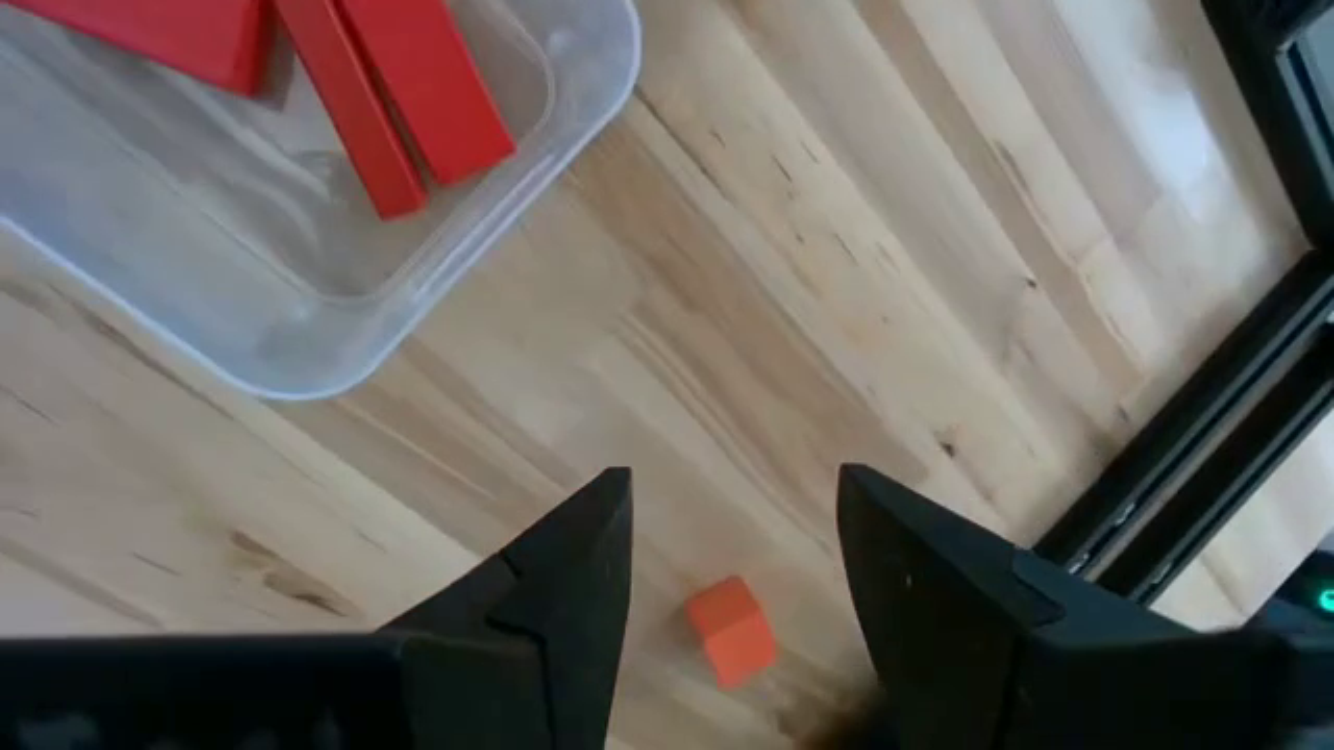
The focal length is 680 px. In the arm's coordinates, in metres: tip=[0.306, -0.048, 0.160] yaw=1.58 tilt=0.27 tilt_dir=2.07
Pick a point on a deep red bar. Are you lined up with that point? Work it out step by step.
Deep red bar: pixel (447, 136)
Where the gripper would land: (606, 327)
Offset right in the picture ≈ -0.054 m
Offset up in the picture ≈ 0.069 m
Picture right, in the arm's axes = (cos(yaw), sin(yaw)) = (cos(1.58), sin(1.58)) = (-0.009, 1.000)
Picture up, in the arm's axes = (-sin(yaw), cos(yaw)) = (-1.000, -0.009)
Move = offset right · picture right + offset up · picture up = -0.054 · (-0.009, 1.000) + 0.069 · (-1.000, -0.009) = (-0.069, -0.055) m
Goal = tip + move = (0.306, -0.048) + (-0.069, -0.055) = (0.237, -0.103) m
Distance to move = √((-0.069)² + (-0.055)²) = 0.088 m
Lined up (within 0.02 m)? 0.088 ≥ 0.02, so no
